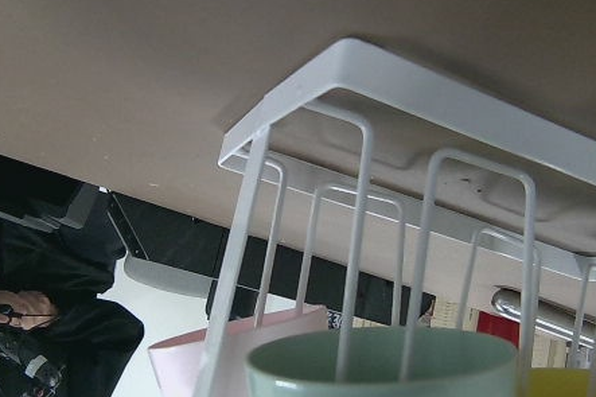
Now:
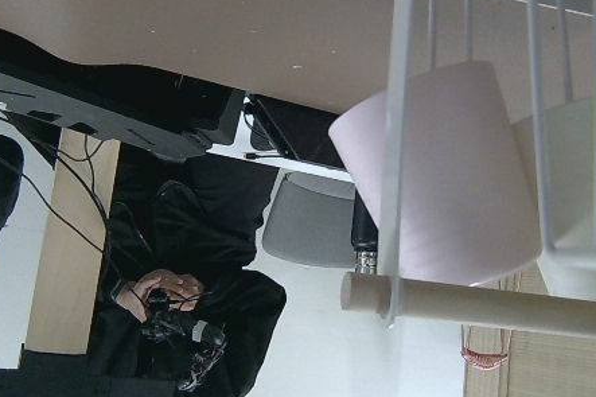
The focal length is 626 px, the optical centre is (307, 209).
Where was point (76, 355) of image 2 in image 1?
out of view
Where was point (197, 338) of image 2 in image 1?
[31, 373]
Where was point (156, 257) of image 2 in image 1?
[1, 277]
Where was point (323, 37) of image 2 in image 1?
[181, 175]
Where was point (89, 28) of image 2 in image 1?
out of view
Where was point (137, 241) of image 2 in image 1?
out of view
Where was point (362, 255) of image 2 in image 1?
hidden
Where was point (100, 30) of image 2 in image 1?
out of view
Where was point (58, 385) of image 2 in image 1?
out of view
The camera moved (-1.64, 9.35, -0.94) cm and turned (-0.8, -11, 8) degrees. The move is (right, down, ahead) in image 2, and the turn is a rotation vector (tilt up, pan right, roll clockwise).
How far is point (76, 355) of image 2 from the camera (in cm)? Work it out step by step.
In image 1: out of view, so can't triangulate
Estimated depth ≈ 103.5 cm
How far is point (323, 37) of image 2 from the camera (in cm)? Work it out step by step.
In image 1: (181, 175)
Lens distortion: small
With the camera's turn undone = (181, 175) rotated by (0.8, 11, -8) degrees = (298, 176)
Disparity in y = 176 − 37 = 139 px
Pixels from centre = 176 − 209 = -33 px
Depth = (focal length × move down − pixels from centre × move ahead) ÷ disparity = (626 × 9.35 − (-33) × (-0.94)) ÷ 139 = (5853.1 − 31.02) ÷ 139 = 5822.08 ÷ 139 = 41.9 cm
